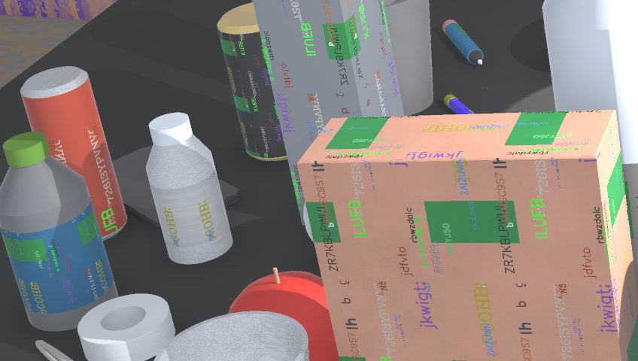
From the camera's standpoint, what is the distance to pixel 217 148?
132.9 centimetres

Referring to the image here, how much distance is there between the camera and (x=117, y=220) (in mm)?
1207

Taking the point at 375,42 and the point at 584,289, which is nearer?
the point at 584,289

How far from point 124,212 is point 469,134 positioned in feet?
1.593

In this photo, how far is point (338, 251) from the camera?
82.4 cm

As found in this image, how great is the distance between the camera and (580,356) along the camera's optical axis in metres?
0.803

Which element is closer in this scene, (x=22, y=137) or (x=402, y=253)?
(x=402, y=253)

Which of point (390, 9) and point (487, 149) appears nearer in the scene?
point (487, 149)

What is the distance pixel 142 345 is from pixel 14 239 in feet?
0.402

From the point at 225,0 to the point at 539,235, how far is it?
0.972 metres

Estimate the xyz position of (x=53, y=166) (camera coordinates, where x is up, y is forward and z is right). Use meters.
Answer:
(0.010, 1.064, -0.185)

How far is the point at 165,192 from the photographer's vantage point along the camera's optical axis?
1.120 m

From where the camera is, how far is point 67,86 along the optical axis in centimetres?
115.2

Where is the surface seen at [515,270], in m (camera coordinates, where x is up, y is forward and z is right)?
(-0.047, 0.791, 0.102)

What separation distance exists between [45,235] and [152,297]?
0.086 meters

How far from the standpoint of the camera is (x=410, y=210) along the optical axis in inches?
31.34

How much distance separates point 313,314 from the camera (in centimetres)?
91.4

